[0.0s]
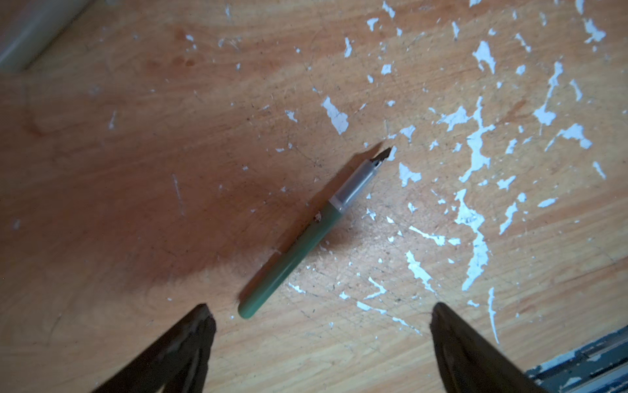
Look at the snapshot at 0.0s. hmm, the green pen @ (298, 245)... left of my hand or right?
left
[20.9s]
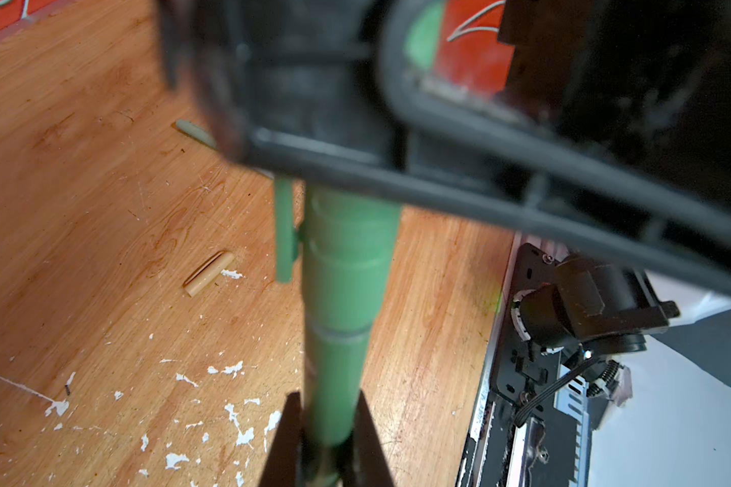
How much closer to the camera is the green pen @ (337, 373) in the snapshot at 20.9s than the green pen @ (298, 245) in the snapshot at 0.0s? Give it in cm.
6.0
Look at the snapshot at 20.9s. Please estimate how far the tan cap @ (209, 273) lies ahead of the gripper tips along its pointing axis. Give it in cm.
23.1
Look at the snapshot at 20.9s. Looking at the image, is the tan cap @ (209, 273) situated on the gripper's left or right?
left
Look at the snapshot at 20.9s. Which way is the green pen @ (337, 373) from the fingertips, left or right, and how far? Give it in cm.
right: 0.4
